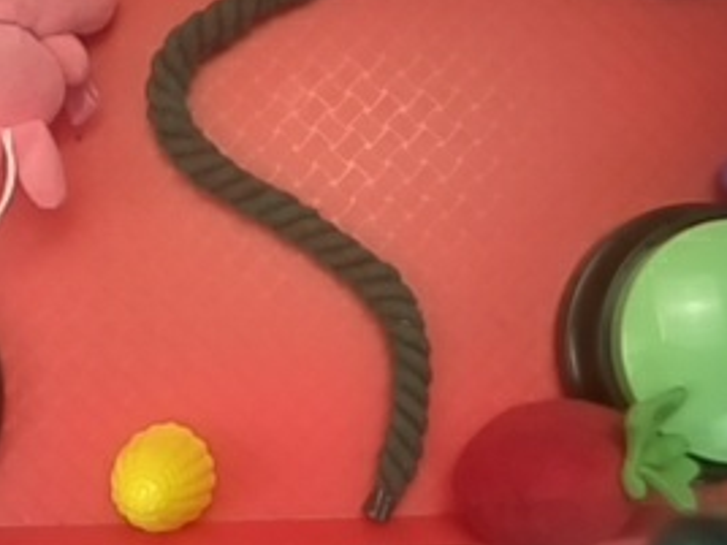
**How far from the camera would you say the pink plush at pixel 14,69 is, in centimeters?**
In camera coordinates, the pink plush at pixel 14,69 has a depth of 25.5 cm.

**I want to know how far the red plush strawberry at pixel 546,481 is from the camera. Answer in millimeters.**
The red plush strawberry at pixel 546,481 is at a depth of 245 mm.

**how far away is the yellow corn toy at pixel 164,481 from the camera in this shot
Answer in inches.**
The yellow corn toy at pixel 164,481 sits 9.8 in from the camera.

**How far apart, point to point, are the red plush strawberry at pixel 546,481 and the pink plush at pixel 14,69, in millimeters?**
Straight-line distance, the red plush strawberry at pixel 546,481 to the pink plush at pixel 14,69: 190 mm.

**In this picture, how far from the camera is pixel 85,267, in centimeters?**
The camera is separated from pixel 85,267 by 28.4 cm.

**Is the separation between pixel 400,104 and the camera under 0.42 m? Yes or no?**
Yes.

